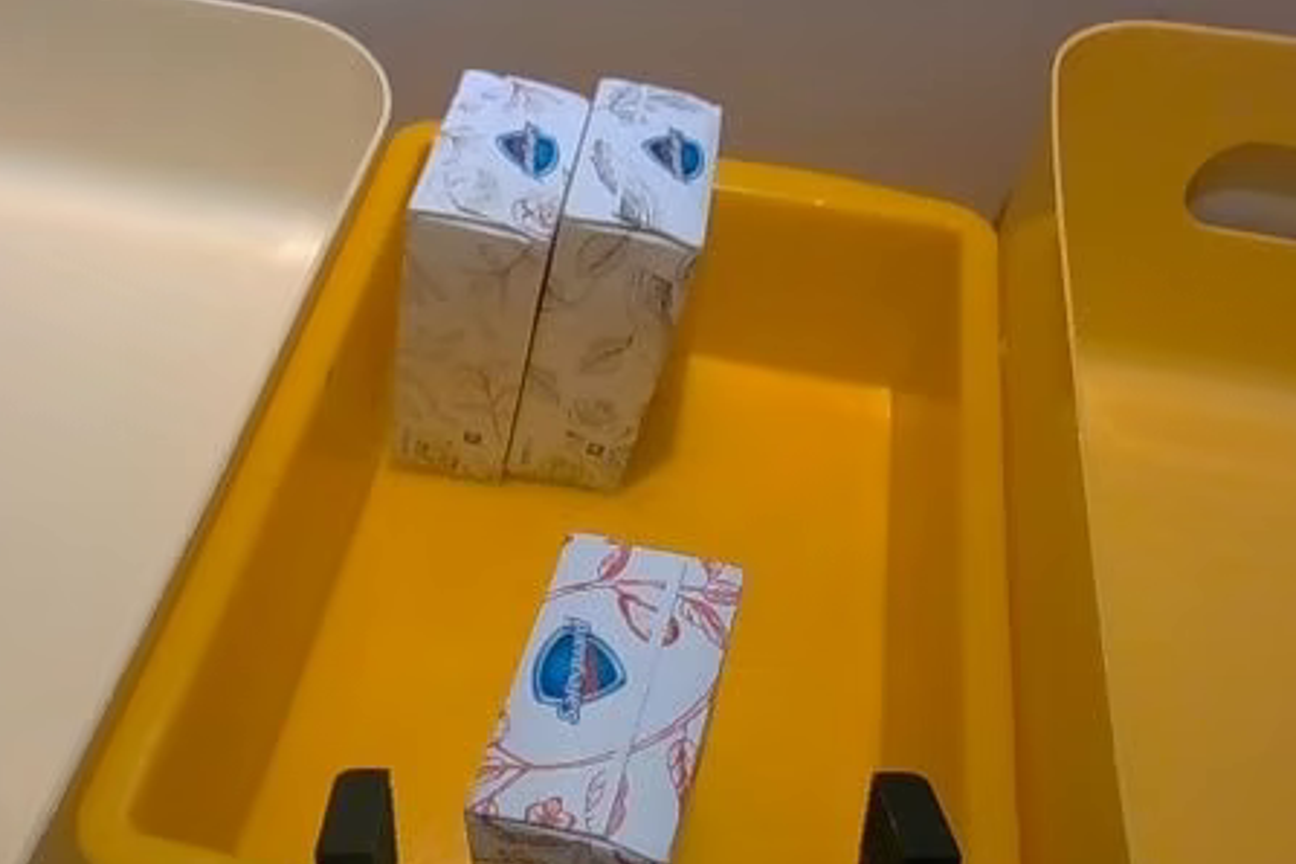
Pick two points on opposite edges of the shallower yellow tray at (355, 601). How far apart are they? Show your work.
True span ≈ 17.8 cm
Edges: (224, 488), (1007, 669)
Span in the image = sqrt((1007 - 224)^2 + (669 - 488)^2) = 804 px
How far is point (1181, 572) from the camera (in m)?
0.355
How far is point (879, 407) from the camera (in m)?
0.380
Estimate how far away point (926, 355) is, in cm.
34.8
